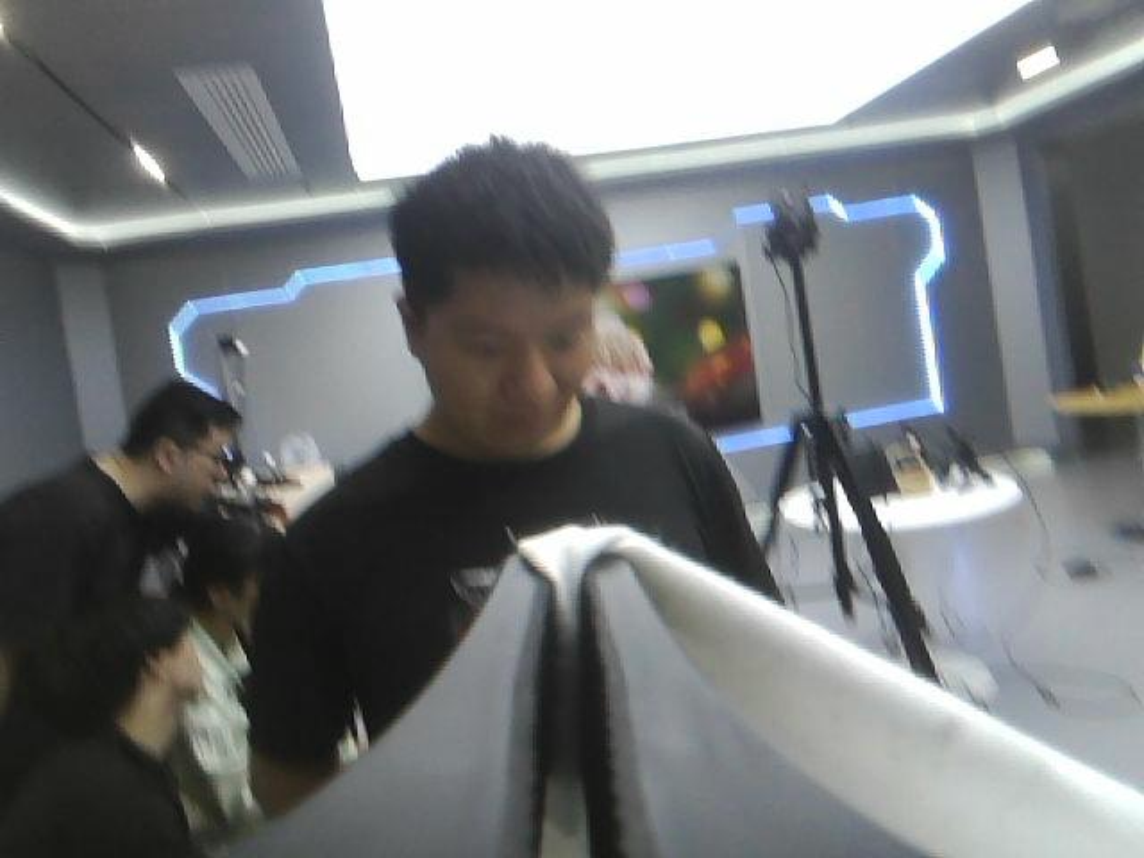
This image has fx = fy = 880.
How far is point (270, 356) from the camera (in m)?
4.065
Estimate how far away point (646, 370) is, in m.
4.238
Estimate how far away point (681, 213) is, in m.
4.320
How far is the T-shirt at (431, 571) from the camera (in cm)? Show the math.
Actual span ≈ 34.9 cm
Endpoints: (255, 637), (723, 464)
Span in the image = √((723 − 255)² + (637 − 464)²) = 499 px
Distance from the camera = focal length × actual span ÷ span in the image = 880 × 34.9 ÷ 499 = 61.5 cm
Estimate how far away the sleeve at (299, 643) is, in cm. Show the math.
Actual span ≈ 13.9 cm
Endpoints: (299, 553), (299, 762)
Span in the image = 762 − 553 = 209 px
Distance from the camera = focal length × actual span ÷ span in the image = 880 × 13.9 ÷ 209 = 58.5 cm
